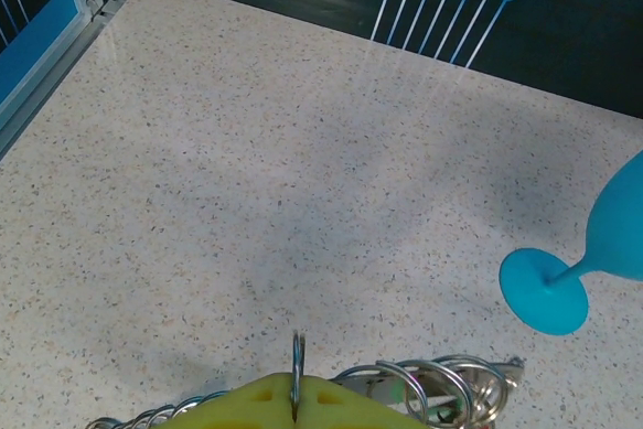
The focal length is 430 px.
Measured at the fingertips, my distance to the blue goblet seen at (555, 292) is 328 millimetres.
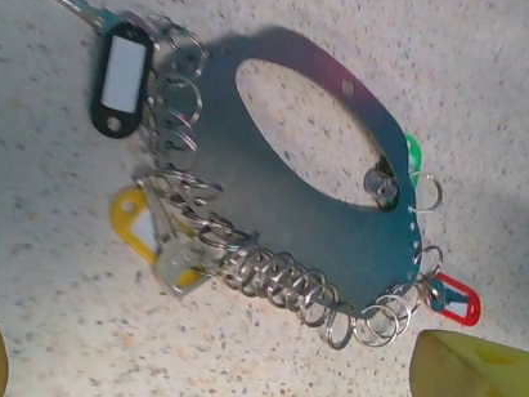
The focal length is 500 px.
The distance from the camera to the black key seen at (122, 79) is 206 millimetres.
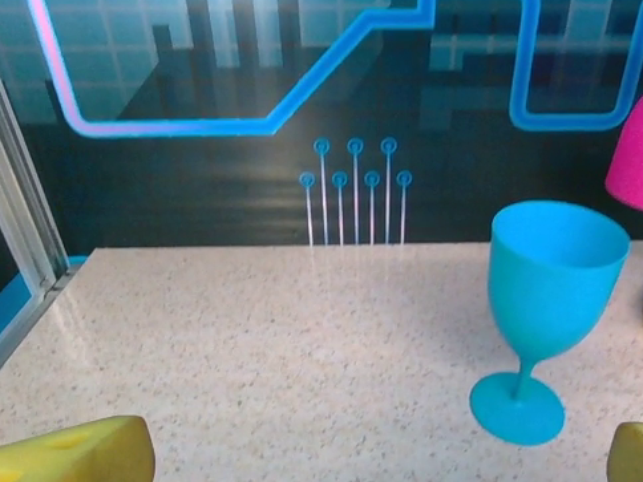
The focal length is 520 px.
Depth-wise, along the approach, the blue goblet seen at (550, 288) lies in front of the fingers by 197 millimetres.
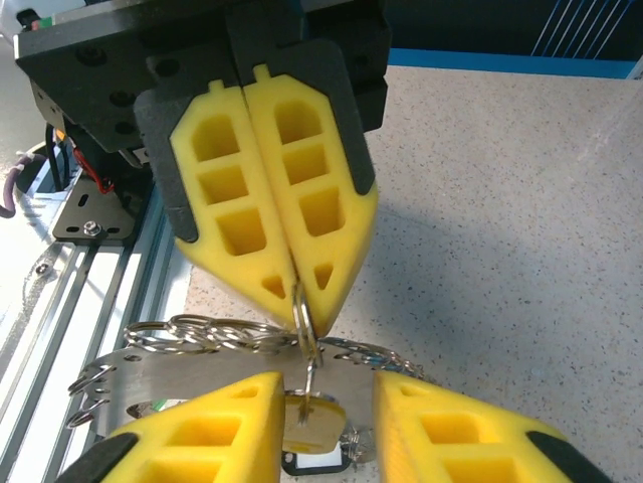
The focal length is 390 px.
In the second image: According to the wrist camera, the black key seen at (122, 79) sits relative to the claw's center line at 12 millimetres up.
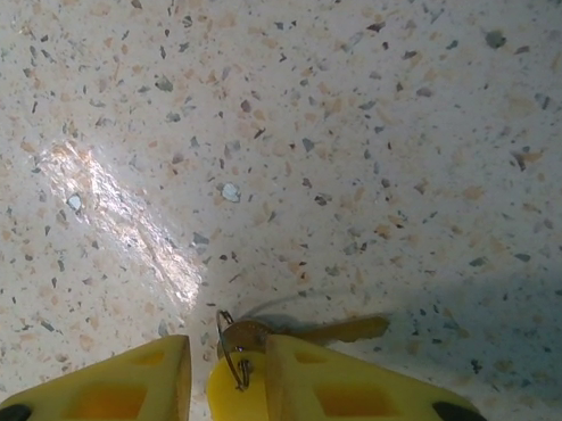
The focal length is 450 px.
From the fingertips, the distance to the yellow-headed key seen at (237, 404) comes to 12 millimetres.
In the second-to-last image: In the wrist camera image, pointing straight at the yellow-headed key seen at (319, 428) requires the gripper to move down.
